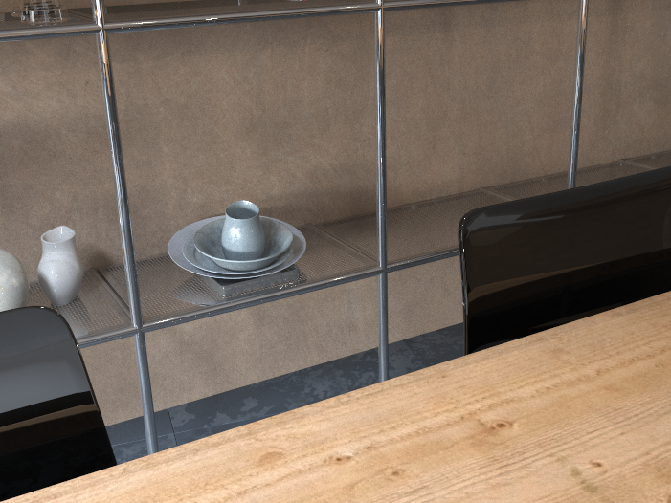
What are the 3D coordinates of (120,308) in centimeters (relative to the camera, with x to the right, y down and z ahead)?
(-44, 12, 174)

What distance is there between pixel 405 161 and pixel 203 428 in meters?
0.88

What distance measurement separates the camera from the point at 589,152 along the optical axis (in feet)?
8.67

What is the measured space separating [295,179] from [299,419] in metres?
1.44

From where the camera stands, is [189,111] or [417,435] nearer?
[417,435]

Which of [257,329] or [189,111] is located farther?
[257,329]

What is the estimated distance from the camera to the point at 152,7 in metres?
1.74

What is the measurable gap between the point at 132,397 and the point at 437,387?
57.6 inches

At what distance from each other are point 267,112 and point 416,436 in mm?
1446

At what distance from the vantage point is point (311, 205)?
221 cm

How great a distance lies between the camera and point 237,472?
691 millimetres

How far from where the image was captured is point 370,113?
2.21 metres

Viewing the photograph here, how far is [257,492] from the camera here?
26.2 inches

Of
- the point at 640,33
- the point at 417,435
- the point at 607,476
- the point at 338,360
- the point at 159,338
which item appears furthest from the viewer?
the point at 640,33

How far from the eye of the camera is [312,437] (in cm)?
74

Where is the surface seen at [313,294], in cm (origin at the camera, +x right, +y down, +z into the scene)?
(-6, 11, 229)

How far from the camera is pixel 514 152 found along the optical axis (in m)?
2.49

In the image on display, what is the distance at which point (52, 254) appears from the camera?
68.6 inches

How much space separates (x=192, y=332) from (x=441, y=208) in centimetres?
74

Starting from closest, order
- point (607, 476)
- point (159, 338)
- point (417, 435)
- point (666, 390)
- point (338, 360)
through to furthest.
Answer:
point (607, 476) → point (417, 435) → point (666, 390) → point (159, 338) → point (338, 360)

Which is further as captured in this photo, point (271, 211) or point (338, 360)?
point (338, 360)

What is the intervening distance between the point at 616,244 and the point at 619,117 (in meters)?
1.70

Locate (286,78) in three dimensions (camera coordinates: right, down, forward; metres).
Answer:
(-0.12, -0.42, 2.07)
